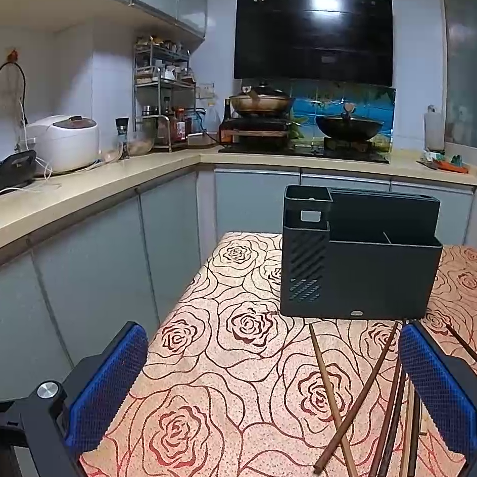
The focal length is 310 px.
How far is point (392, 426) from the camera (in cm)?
23.7
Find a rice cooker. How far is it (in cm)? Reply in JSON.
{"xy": [64, 142], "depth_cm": 85.9}
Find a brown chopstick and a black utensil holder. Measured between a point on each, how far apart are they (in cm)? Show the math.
Brown chopstick: at (328, 452), depth ≈ 21.7 cm
Black utensil holder: at (360, 253), depth ≈ 36.9 cm
Gap in the image plane ≈ 17.4 cm
Depth gap = 36.9 - 21.7 = 15.2 cm
Total distance = √(gap in the image plane² + depth gap²) = √(17.4² + 15.2²) = 23.1 cm
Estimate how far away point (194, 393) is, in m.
0.281
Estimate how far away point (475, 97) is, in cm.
106.3
